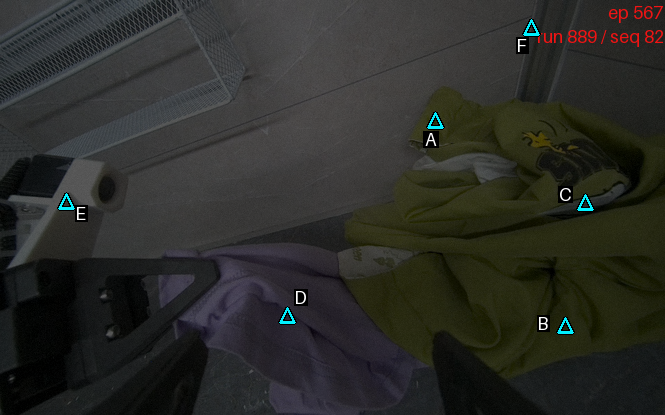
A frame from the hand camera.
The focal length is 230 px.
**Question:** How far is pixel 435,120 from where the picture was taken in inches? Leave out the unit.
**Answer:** 14.0

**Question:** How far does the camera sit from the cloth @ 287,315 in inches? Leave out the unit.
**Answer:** 6.9

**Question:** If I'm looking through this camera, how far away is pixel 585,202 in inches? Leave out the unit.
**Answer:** 8.7

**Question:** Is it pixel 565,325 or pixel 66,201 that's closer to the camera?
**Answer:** pixel 66,201

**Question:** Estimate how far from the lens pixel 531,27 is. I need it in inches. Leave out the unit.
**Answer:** 13.5

